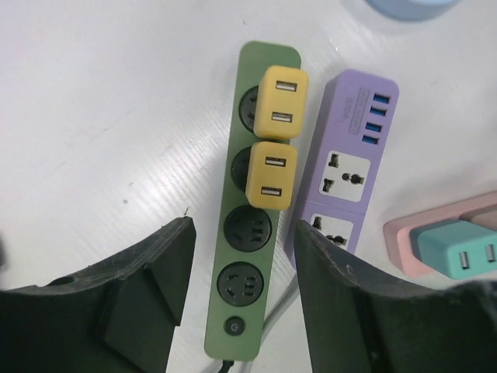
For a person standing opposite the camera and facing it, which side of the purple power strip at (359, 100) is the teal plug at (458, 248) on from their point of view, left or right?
left
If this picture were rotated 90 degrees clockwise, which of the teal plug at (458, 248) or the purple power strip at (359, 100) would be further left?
the teal plug
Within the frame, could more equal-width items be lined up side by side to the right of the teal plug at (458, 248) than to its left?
no
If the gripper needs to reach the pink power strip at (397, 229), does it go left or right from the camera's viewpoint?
right
